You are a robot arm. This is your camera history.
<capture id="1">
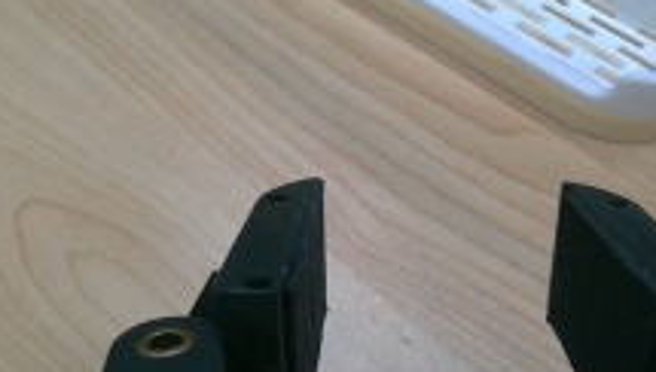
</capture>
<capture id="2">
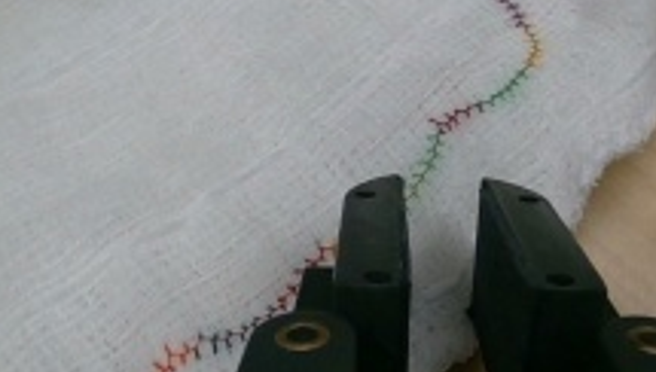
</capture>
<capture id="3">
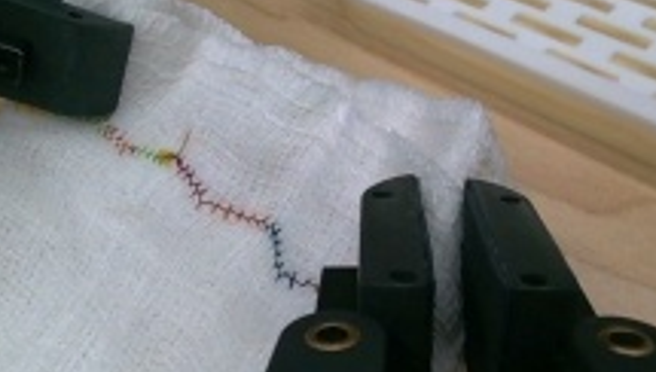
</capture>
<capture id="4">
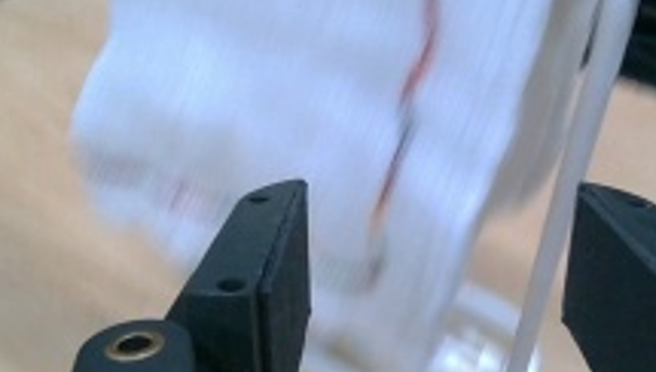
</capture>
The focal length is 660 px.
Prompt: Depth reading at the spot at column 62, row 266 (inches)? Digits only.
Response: 12.9

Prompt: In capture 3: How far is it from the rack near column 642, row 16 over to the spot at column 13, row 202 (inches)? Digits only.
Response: 6.7

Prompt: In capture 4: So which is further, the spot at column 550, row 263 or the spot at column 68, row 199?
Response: spot at column 68, row 199

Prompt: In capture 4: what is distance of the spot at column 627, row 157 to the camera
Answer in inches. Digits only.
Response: 15.5

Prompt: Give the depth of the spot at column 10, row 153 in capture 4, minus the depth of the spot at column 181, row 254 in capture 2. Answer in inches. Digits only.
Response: 11.5

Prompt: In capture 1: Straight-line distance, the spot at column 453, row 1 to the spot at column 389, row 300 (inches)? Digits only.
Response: 4.7

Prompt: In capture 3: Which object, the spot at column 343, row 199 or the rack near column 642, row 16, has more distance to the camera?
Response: rack near column 642, row 16

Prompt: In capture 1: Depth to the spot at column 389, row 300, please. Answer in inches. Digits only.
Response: 6.4

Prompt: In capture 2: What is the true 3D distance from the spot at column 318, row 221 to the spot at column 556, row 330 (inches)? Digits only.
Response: 1.8

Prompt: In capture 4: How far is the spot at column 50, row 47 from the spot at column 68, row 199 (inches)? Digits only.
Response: 7.0

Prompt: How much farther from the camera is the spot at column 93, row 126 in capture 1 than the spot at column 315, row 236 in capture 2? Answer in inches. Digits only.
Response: 3.4

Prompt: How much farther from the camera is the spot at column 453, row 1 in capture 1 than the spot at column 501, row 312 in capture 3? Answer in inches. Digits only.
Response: 6.1

